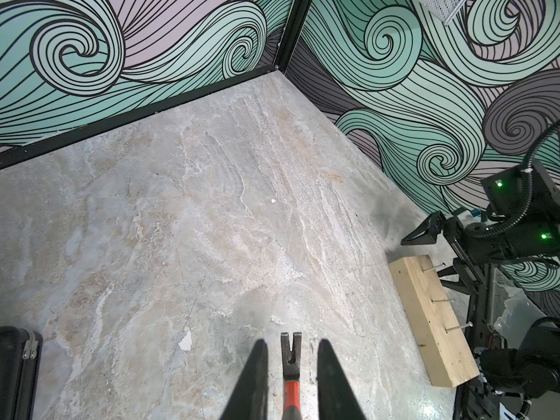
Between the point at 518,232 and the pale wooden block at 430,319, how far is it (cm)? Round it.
19 cm
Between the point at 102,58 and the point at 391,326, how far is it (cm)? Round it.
61 cm
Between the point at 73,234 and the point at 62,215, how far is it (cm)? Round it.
3 cm
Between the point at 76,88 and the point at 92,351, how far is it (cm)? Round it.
34 cm
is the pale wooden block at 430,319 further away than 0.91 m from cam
no
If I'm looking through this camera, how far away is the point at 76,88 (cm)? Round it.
36 cm
